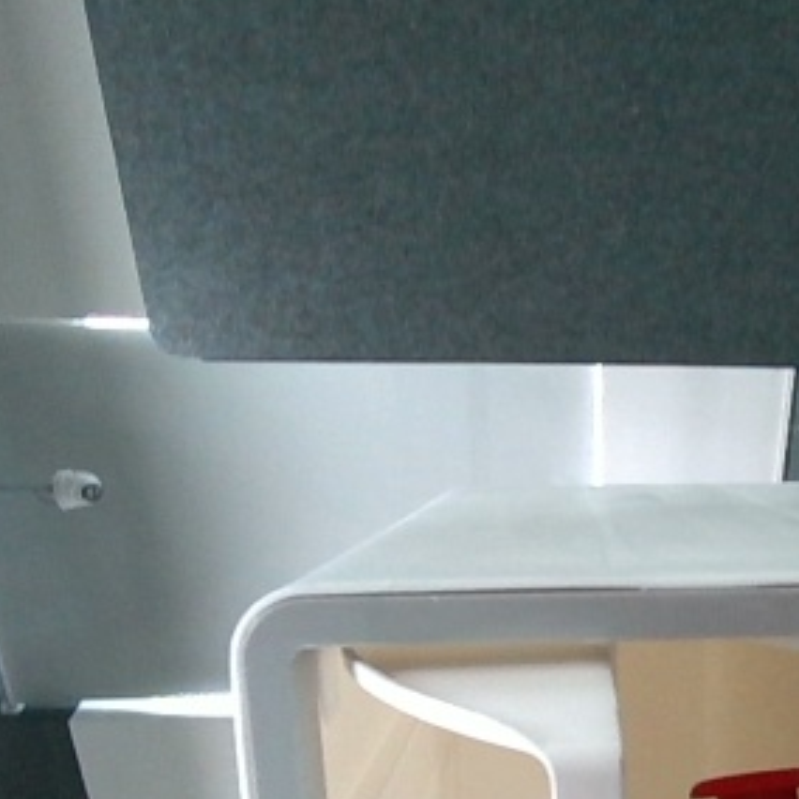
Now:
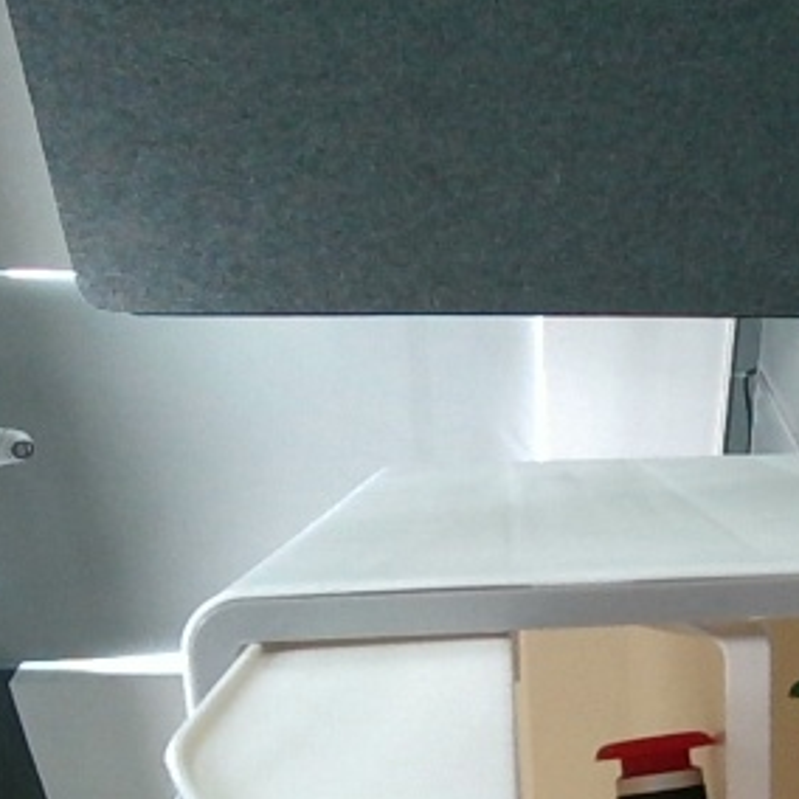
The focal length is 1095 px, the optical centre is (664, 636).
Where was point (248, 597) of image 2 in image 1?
[311, 595]
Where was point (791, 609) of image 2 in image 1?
out of view
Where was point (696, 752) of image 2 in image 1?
out of view
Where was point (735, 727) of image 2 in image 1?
out of view
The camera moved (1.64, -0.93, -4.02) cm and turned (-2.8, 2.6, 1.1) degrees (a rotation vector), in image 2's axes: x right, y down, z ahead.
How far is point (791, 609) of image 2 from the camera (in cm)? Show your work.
In image 1: out of view, so can't triangulate
Estimated depth ≈ 27.4 cm
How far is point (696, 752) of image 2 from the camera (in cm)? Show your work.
In image 1: out of view, so can't triangulate
Estimated depth ≈ 36.1 cm
